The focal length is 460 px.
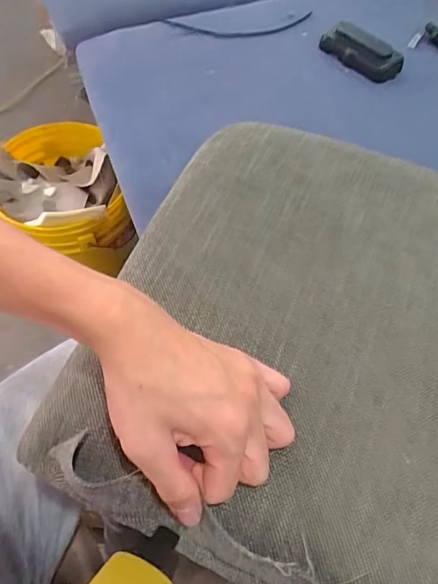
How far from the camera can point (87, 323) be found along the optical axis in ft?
0.86

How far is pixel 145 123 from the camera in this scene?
53.4cm

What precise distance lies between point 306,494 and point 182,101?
45.1cm

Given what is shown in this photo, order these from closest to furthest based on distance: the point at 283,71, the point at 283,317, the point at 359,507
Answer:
1. the point at 359,507
2. the point at 283,317
3. the point at 283,71

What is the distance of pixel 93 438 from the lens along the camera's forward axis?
0.30 meters

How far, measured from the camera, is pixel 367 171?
42.4cm

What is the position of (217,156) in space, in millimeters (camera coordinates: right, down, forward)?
(-2, -125, 422)

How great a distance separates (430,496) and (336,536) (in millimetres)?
67

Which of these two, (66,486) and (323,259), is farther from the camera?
(323,259)

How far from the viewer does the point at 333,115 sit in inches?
22.96

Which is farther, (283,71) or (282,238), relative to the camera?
(283,71)

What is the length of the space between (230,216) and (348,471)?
216mm

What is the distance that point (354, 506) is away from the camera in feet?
0.96

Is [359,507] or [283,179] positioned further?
[283,179]

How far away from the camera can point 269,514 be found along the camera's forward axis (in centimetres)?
28.9

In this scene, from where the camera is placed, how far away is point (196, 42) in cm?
60.2

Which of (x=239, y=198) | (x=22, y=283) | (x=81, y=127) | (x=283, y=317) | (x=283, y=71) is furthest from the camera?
(x=81, y=127)

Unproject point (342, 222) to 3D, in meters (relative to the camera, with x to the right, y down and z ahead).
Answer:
(0.106, -0.060, 0.391)

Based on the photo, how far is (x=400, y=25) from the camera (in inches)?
28.81

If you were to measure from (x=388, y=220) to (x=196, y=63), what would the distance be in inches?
13.20

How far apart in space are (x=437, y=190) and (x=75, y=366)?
1.144ft

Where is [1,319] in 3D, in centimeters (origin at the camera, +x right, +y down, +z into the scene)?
(-58.5, 7.3, 122.8)

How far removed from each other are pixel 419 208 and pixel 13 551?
0.47 meters
